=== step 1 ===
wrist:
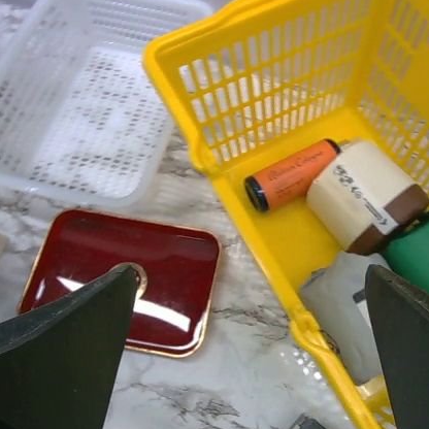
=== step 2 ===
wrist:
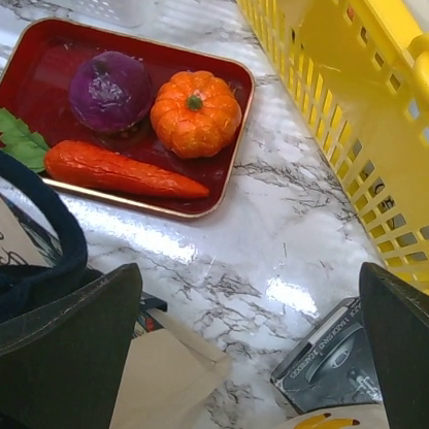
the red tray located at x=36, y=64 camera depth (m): 0.413
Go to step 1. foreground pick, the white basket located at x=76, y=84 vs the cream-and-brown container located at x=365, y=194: cream-and-brown container
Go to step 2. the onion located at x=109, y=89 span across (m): 0.076
